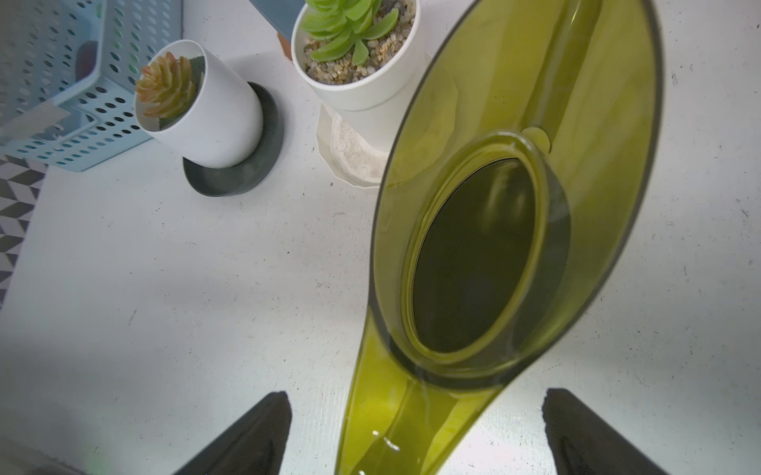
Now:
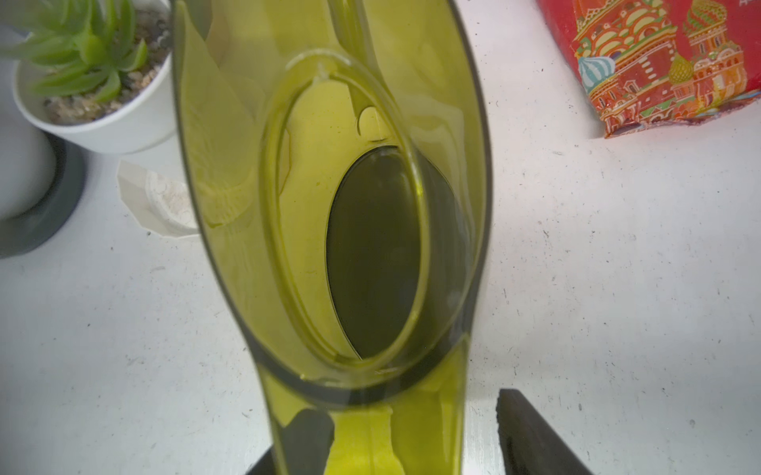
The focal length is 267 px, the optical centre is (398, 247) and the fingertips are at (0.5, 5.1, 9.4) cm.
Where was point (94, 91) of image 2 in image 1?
[345, 58]
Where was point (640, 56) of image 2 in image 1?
out of view
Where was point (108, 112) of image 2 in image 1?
[355, 76]
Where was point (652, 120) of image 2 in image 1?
out of view
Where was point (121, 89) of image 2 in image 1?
[367, 57]
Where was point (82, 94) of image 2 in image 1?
[335, 60]
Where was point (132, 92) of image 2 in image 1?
[370, 59]
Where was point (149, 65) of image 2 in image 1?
[388, 35]
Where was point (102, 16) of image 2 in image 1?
out of view
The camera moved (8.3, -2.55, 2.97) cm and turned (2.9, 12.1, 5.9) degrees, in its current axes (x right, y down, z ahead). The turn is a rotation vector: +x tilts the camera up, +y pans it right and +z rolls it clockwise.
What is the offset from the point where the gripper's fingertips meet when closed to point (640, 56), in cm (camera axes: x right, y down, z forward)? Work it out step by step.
Same point in image 1: out of view, so can't triangulate
Depth ≈ 19.1 cm
Right of the camera ≈ 17.3 cm
Down from the camera ≈ -12.9 cm
Offset = (right, down, depth) - fingertips = (17.3, -12.9, 19.1) - (0.5, 5.1, 9.4) = (16.8, -18.0, 9.7) cm
Would closing now pinch that exact spot? no
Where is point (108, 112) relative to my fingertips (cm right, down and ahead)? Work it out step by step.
Same point in image 1: (355, 76)
Lens distortion: small
Corrected for the turn = (355, 76) rotated by (-2.9, -12.1, -5.9) degrees = (279, 93)
Parallax in x = 279 - 108 = 171 px
Pixels from centre = 279 - 398 = -119 px
Depth = (focal length * move right - pixels from centre * move ahead) / parallax = (267 * 8.3 - (-119) * 2.97) / 171 = (2216.1 - (-353.43)) / 171 = 2569.53 / 171 = 15.0 cm
Right of the camera ≈ -16.4 cm
Down from the camera ≈ -7.1 cm
Offset = (right, down, depth) - fingertips = (-16.4, -7.1, 15.0) - (0.5, 5.1, 9.4) = (-16.9, -12.2, 5.6) cm
Would closing now pinch that exact spot? no
